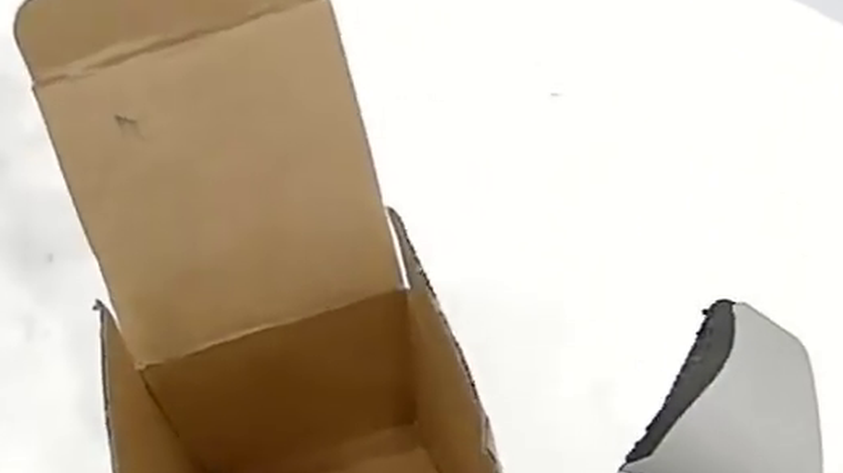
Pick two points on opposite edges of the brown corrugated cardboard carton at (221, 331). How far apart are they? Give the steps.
True span ≈ 9.5 cm
Edges: (103, 365), (422, 276)
Span in pixels = sqrt((422 - 103)^2 + (365 - 276)^2) = 331 px
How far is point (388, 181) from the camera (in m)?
0.357
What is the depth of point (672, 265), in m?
0.304
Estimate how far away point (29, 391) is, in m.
0.325
